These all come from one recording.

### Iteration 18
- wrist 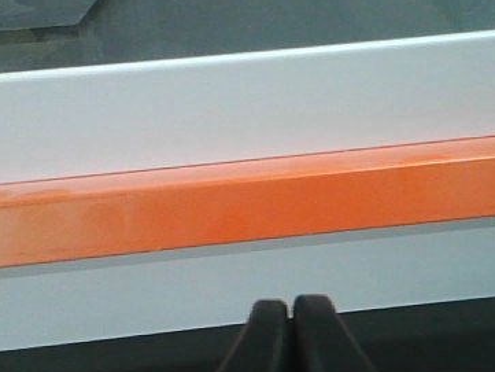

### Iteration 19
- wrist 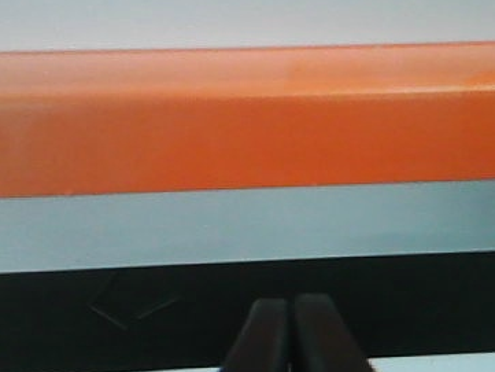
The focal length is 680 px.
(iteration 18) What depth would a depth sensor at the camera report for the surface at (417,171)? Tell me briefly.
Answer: Maybe 21.5 centimeters.
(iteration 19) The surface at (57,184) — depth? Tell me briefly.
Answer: Depth: 14.7 centimeters.
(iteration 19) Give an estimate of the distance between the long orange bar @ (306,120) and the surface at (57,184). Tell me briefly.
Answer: Just about 5.5 centimeters.
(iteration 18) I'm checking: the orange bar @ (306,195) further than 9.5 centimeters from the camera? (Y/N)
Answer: Y
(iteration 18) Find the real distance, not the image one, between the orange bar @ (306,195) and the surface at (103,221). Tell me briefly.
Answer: About 6.6 centimeters apart.
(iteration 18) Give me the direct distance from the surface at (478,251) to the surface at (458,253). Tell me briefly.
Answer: Around 0.8 centimeters.
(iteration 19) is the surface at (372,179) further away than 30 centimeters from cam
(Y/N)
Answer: N
